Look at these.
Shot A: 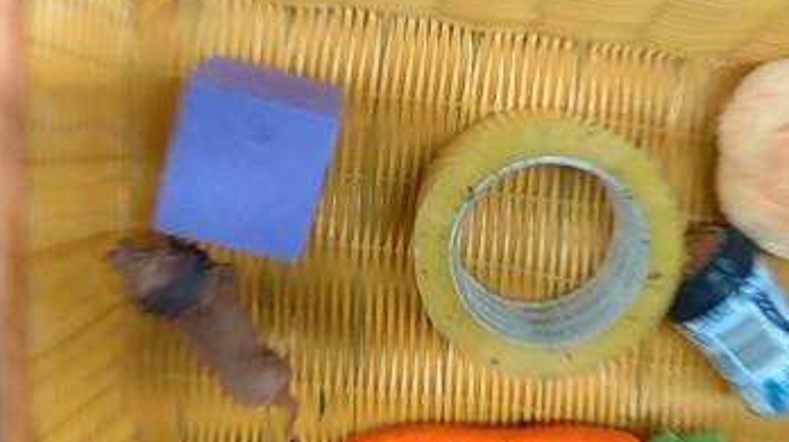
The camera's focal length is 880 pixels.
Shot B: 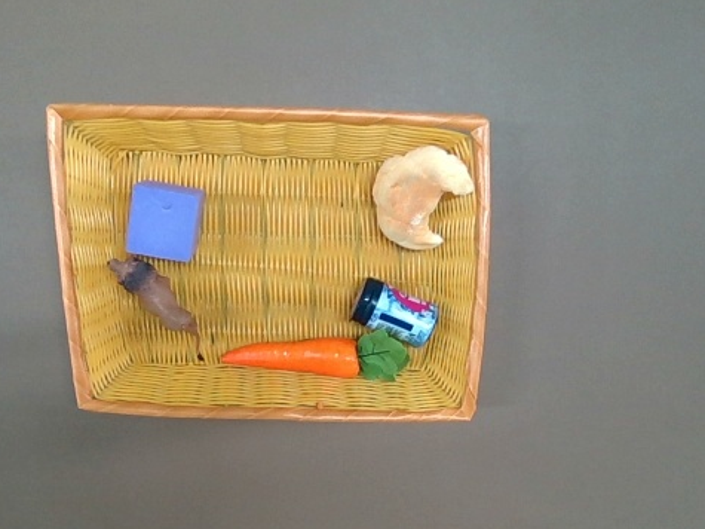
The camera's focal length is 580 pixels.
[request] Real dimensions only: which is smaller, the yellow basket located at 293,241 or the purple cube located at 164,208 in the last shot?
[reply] The purple cube.
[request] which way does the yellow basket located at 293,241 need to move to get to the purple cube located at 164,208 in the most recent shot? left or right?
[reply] Left.
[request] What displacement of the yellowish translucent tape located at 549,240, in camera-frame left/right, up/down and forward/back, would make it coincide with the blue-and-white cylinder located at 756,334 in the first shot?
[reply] 8.4 cm right, 3.8 cm down and 3.5 cm back.
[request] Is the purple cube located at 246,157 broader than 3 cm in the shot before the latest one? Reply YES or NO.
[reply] YES.
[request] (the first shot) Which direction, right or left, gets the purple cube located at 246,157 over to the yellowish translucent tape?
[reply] Right.
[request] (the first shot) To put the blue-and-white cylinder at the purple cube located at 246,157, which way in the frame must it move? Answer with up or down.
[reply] Up.
